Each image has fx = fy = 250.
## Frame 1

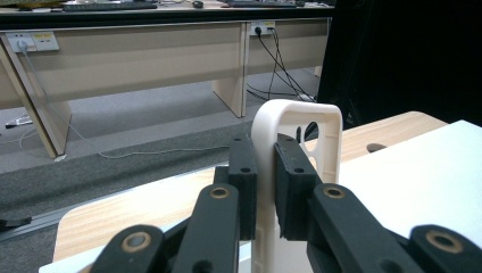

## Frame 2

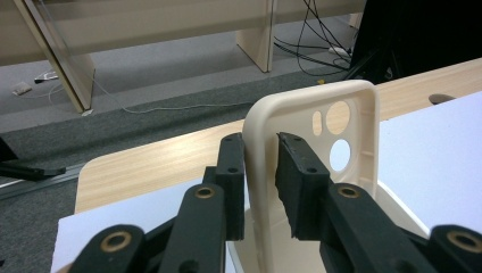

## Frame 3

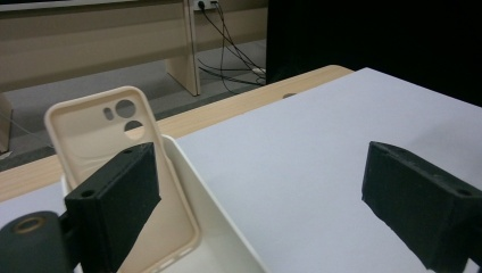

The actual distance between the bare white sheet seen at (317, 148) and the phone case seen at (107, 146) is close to 28.8 cm.
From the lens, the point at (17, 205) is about 29.5 cm away.
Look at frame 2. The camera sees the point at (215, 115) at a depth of 141.7 cm.
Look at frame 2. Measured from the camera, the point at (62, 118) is 140.5 cm away.
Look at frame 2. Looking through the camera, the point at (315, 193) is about 7.6 cm away.
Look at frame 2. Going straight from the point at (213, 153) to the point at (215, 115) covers 110.8 cm.
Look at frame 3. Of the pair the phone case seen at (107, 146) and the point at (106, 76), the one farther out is the point at (106, 76).
